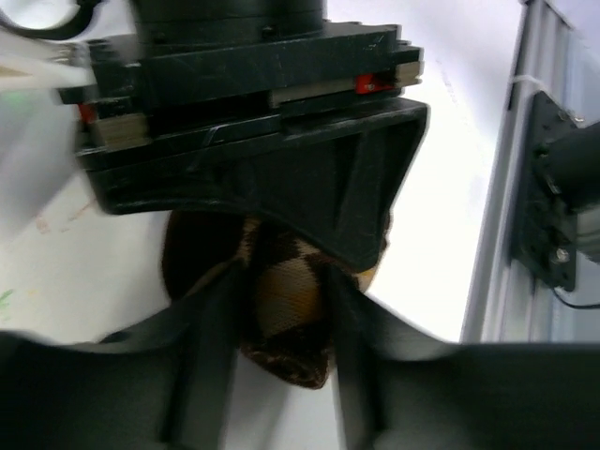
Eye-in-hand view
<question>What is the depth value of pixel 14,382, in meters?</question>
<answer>~0.033 m</answer>
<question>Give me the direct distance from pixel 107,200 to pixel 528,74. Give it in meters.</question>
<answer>~0.440 m</answer>
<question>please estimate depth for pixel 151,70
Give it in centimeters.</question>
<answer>~7.6 cm</answer>
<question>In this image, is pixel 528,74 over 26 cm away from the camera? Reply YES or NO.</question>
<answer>YES</answer>
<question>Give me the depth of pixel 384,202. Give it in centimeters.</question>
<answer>~14.5 cm</answer>
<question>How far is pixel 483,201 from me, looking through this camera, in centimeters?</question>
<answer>~28.3 cm</answer>
